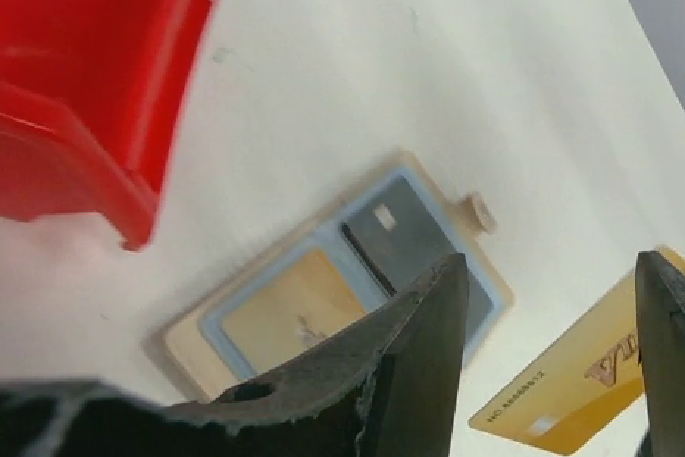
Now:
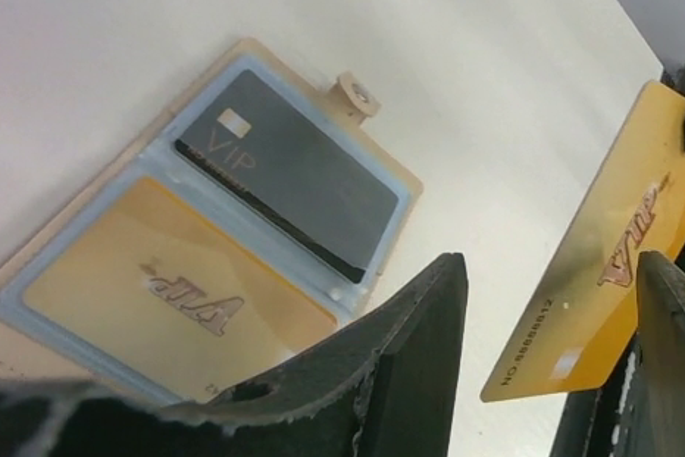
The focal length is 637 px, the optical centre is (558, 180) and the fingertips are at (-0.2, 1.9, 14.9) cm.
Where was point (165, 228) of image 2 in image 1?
[321, 291]
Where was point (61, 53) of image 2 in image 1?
[282, 143]
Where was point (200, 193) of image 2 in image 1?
[350, 269]
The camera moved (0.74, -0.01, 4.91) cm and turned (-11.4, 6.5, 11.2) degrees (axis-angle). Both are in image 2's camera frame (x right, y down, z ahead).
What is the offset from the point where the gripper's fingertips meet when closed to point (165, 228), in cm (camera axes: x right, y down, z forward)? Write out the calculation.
In image 1: (321, 291)
Lens distortion: small
Without the rotation = (321, 291) rotated by (11.4, -6.5, -11.2) degrees = (256, 218)
Parallax in x = 256 - 165 = 91 px
Pixels from centre = 256 - 558 = -302 px
Depth = (focal length * move right - pixels from centre * move ahead) / parallax = (637 * 0.74 - (-302) * 4.91) / 91 = (471.38 - (-1482.82)) / 91 = 1954.2 / 91 = 21.5 cm
Right of the camera = (x - centre x) * depth / focal length = (165 - 558) * 21.5 / 637 = -13.3 cm
Down from the camera = (y - centre y) * depth / focal length = (228 - 180) * 21.5 / 637 = 1.6 cm
Offset = (right, down, depth) - fingertips = (-13.3, 1.6, 21.5) - (-0.2, 1.9, 14.9) = (-13.1, -0.3, 6.6) cm
If I closed now, would that point be between the fingertips? no
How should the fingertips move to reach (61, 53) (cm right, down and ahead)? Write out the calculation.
In image 1: (282, 143)
Lens distortion: small
Without the rotation = (282, 143) rotated by (11.4, -6.5, -11.2) degrees = (168, 75)
Parallax in x = 168 - 61 = 107 px
Pixels from centre = 168 - 558 = -390 px
Depth = (focal length * move right - pixels from centre * move ahead) / parallax = (637 * 0.74 - (-390) * 4.91) / 107 = (471.38 - (-1914.9)) / 107 = 2386.28 / 107 = 22.3 cm
Right of the camera ≈ -17.7 cm
Down from the camera ≈ -4.5 cm
Offset = (right, down, depth) - fingertips = (-17.7, -4.5, 22.3) - (-0.2, 1.9, 14.9) = (-17.5, -6.4, 7.4) cm
If I closed now, would that point be between the fingertips? no
